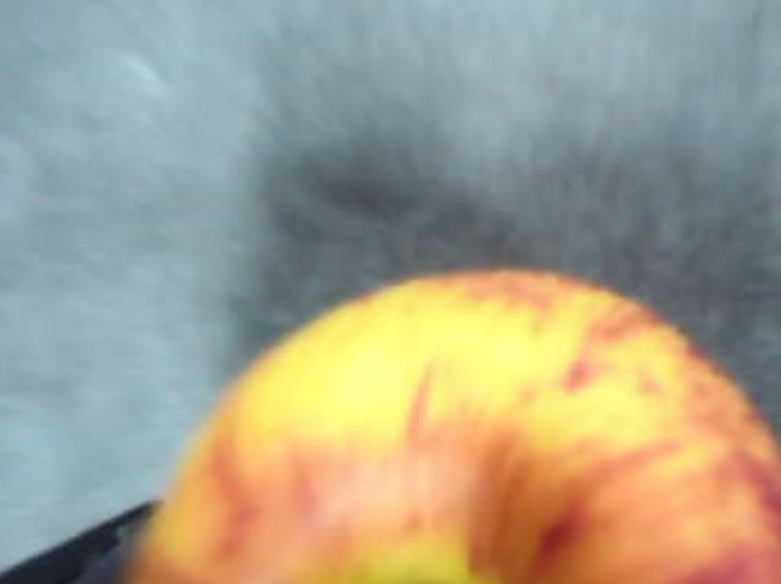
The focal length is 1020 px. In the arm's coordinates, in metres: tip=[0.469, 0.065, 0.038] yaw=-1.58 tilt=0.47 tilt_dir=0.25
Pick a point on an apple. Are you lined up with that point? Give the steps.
Apple: pixel (476, 576)
Where the gripper would land: (544, 531)
Error right in the image ≈ 0.000 m
Error up in the image ≈ 0.001 m
Image right, in the arm's axes = (cos(yaw), sin(yaw)) = (cos(-1.58), sin(-1.58)) = (-0.009, -1.000)
Image up, in the arm's axes = (-sin(yaw), cos(yaw)) = (1.000, -0.009)
Move = error right × image right + error up × image up = 0.000 × (-0.009, -1.000) + 0.001 × (1.000, -0.009) = (0.001, 0.000) m
Goal = tip + move = (0.469, 0.065) + (0.001, 0.000) = (0.470, 0.065) m
Distance to move = √(0.001² + 0.000²) = 0.001 m
Lined up (within 0.02 m)? 0.001 < 0.02, so yes
